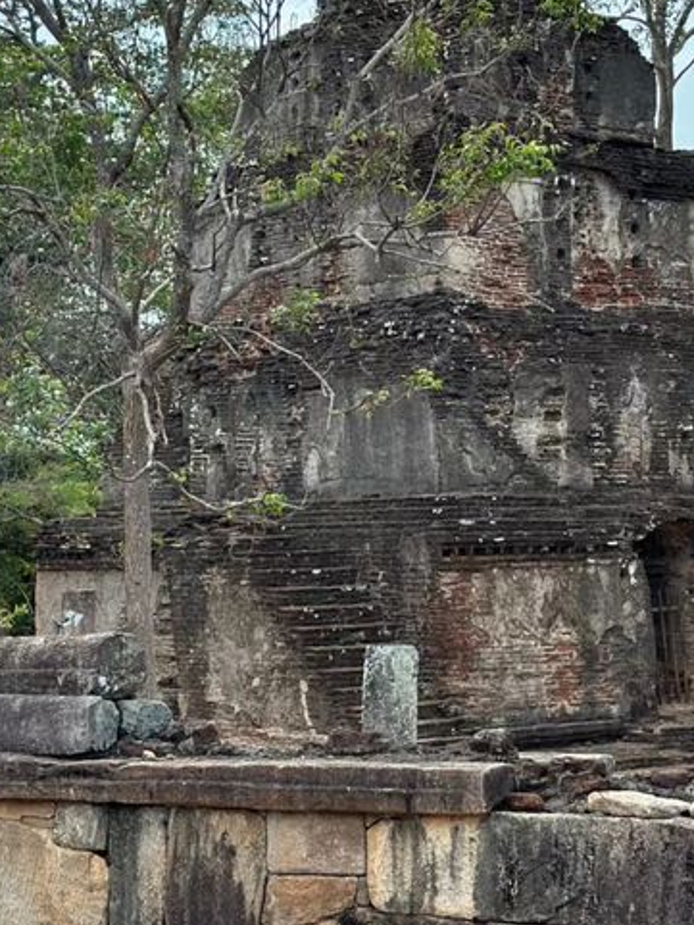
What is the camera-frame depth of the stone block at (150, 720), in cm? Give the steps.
Edge pixels: (119, 720), (174, 720)
True size across the line of sight ≈ 20.0 cm
Size in the image = 174 - 119 = 55 px
Focal length ≈ 1910 px
Distance from the camera = focal length × true size / size in the image = 1910 × 20.0 / 55 = 694.5 cm
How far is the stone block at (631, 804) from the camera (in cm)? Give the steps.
Edge pixels: (585, 802), (689, 808)
True size across the line of sight ≈ 32.0 cm
Size in the image = √((689 - 585)² + (808 - 802)²) = 104 px
Distance from the camera = focal length × true size / size in the image = 1910 × 32.0 / 104 = 587.7 cm
